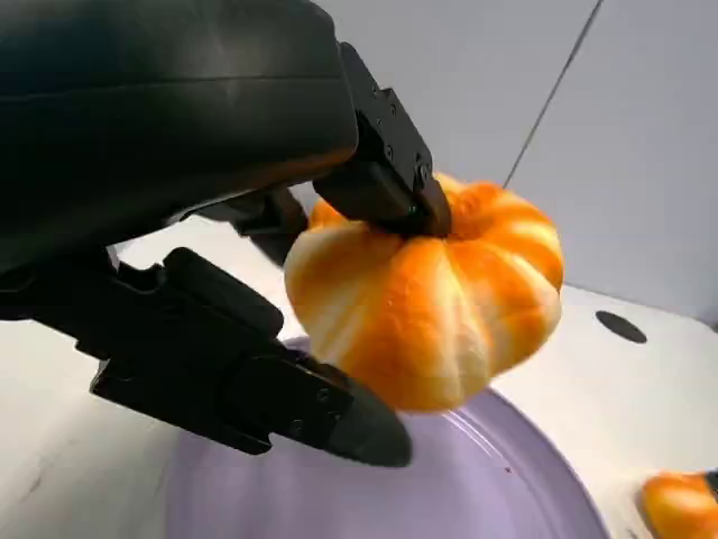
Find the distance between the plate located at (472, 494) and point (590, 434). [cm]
around 12.2 cm
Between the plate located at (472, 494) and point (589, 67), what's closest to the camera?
the plate located at (472, 494)
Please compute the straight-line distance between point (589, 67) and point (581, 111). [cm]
around 3.6 cm
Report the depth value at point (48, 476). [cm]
around 17.6 cm
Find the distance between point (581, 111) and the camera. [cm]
around 38.1 cm
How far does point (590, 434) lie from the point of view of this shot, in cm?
around 29.2 cm
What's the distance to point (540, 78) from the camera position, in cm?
around 36.6 cm
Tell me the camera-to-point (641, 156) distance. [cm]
around 40.0 cm
